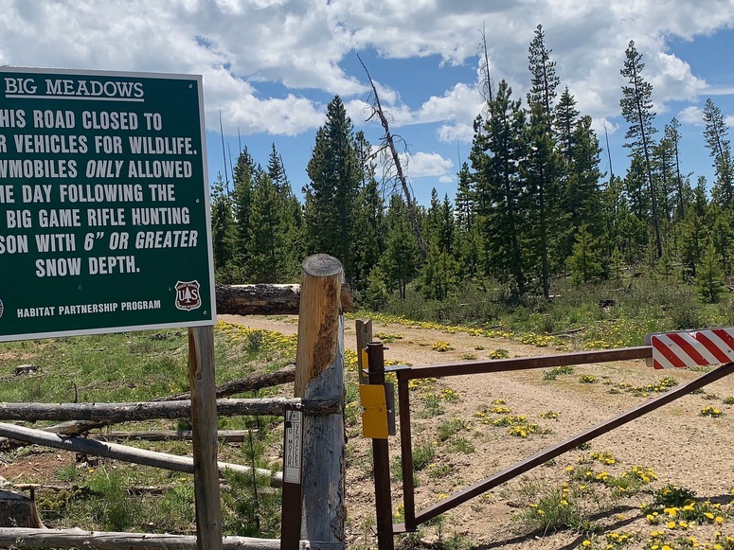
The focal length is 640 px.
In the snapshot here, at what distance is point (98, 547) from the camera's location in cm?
416

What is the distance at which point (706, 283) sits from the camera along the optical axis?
25225mm

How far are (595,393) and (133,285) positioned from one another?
8.50 m

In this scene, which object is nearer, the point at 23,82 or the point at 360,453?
the point at 23,82

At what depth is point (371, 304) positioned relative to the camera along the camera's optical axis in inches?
1365

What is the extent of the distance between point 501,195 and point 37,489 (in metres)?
26.3

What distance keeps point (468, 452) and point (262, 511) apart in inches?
105

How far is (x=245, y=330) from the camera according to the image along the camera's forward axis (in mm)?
21683

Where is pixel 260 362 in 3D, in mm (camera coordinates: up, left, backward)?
(-2043, 2498, -14759)

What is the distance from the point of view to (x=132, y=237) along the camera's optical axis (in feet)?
11.8

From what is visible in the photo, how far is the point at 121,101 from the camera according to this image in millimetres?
3566

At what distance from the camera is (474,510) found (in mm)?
5959

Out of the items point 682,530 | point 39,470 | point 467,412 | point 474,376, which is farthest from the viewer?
point 474,376

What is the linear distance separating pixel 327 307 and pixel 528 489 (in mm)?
3170

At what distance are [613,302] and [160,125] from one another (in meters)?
21.8

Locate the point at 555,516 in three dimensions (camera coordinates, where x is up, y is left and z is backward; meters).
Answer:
(-1.97, -1.52, -5.38)

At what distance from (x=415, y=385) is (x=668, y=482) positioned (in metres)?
5.67

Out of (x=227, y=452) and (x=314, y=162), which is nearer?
(x=227, y=452)

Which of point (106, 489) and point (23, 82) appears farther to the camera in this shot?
point (106, 489)

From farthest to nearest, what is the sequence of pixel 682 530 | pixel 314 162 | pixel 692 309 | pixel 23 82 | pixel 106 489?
pixel 314 162 → pixel 692 309 → pixel 106 489 → pixel 682 530 → pixel 23 82

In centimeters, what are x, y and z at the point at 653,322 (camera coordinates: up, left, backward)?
(-130, -765, -1822)

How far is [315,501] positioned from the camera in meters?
4.29

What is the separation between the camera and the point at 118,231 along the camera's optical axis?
3.55 m
